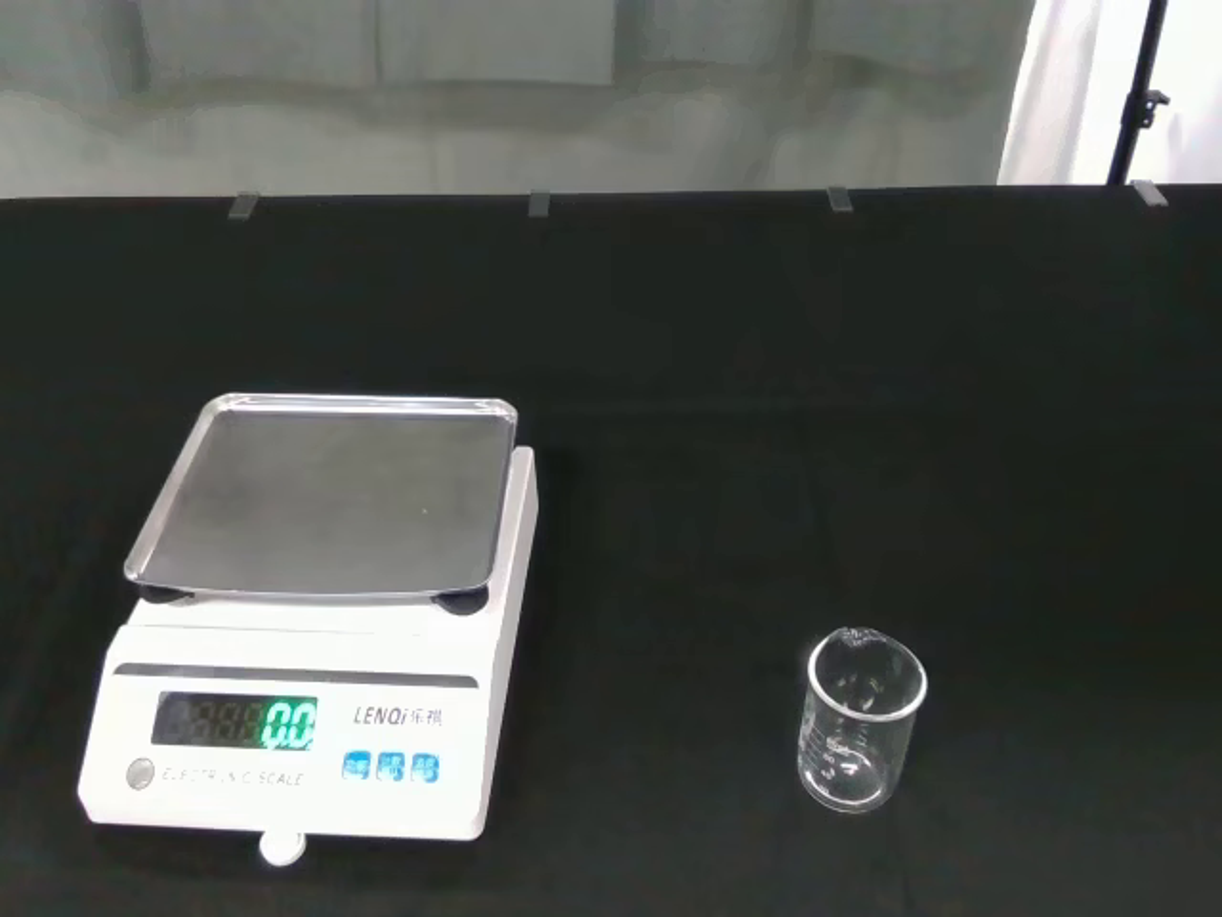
the scale width across	186 mm
the scale depth from viewpoint	578 mm
the scale size along longest axis	265 mm
